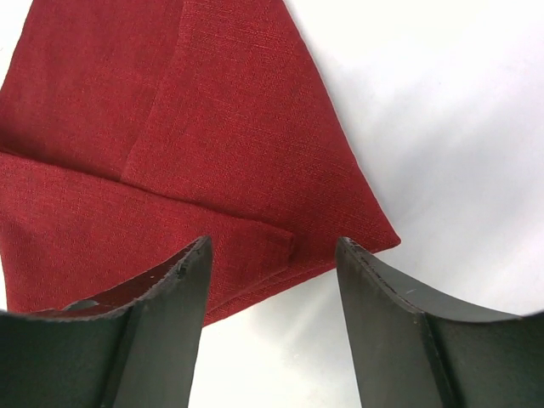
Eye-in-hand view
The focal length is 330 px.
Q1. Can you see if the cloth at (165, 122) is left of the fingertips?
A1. yes

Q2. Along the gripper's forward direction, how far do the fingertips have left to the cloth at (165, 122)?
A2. 9.8 cm

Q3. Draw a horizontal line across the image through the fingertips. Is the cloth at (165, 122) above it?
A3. yes

